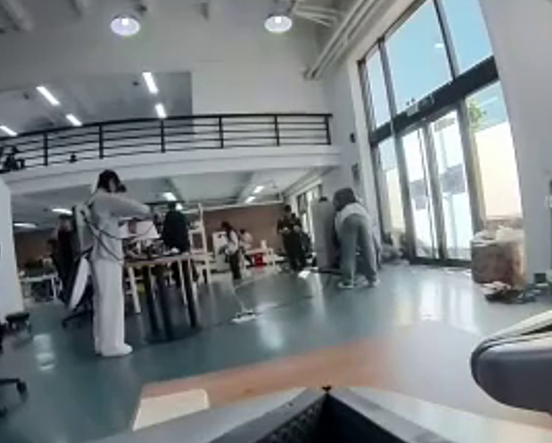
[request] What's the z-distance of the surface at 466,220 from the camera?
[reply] 4072mm
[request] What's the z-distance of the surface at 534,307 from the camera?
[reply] 2187mm
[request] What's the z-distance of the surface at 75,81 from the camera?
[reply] 6492mm
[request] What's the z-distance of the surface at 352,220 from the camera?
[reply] 3985mm
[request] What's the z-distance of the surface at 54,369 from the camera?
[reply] 2293mm
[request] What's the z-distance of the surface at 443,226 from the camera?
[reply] 4539mm
